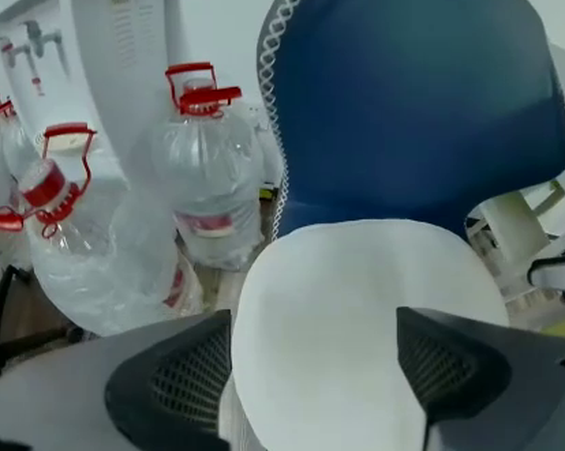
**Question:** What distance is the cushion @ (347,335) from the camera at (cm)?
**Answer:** 19.7 cm, roughly.

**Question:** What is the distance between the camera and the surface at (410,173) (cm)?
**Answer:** 24.2 cm or so.

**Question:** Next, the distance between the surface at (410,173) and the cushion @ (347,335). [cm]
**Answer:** Around 22.2 cm, point to point.

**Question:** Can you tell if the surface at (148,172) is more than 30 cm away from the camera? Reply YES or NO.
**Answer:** YES

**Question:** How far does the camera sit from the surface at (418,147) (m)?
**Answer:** About 0.207 m.

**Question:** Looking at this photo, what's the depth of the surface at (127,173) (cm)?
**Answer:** It's 42.6 cm away.

